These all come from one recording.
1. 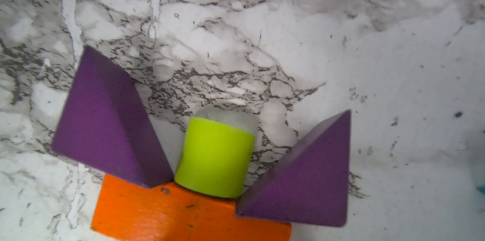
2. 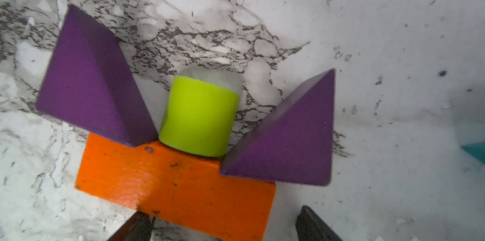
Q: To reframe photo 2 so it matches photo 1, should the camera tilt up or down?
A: Up
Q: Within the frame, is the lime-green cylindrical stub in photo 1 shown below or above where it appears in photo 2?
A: Below
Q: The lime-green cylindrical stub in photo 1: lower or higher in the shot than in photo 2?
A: Lower
